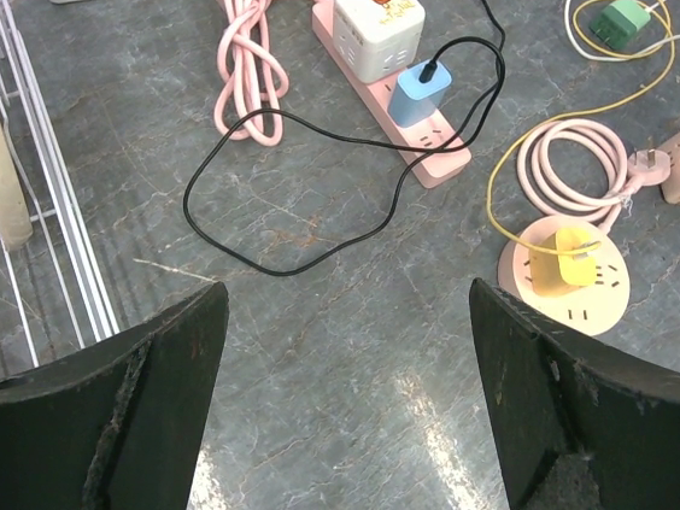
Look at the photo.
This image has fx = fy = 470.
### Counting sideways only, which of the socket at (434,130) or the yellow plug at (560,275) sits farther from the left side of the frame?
the yellow plug

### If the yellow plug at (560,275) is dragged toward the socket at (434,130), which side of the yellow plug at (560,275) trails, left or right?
right

